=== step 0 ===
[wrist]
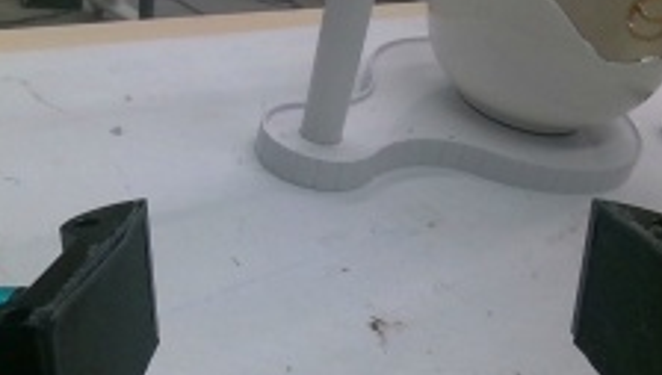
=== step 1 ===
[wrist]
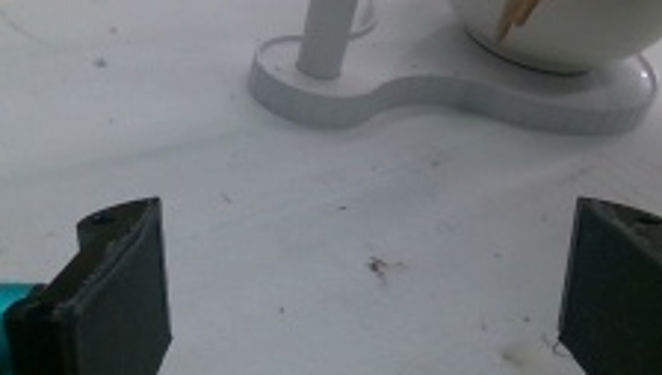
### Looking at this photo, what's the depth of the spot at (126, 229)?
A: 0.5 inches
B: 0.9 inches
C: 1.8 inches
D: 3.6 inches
D: 3.6 inches

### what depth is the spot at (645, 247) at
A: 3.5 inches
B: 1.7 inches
A: 3.5 inches

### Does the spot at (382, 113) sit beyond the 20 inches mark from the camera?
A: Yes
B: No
B: No

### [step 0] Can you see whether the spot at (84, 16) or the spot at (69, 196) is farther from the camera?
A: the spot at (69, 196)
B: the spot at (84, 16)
B: the spot at (84, 16)

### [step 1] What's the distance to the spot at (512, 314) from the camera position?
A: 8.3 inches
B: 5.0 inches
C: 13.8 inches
A: 8.3 inches

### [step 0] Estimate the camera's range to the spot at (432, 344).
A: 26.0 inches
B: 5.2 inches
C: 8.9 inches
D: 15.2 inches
C: 8.9 inches

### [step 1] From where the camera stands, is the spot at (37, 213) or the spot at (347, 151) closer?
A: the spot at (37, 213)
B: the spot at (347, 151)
A: the spot at (37, 213)

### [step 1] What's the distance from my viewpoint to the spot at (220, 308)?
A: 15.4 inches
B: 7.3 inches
B: 7.3 inches

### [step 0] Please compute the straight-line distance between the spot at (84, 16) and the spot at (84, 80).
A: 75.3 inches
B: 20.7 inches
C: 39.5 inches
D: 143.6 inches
A: 75.3 inches

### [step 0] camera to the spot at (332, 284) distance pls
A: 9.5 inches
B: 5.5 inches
A: 9.5 inches

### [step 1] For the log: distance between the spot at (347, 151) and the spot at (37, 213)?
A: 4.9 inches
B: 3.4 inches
A: 4.9 inches

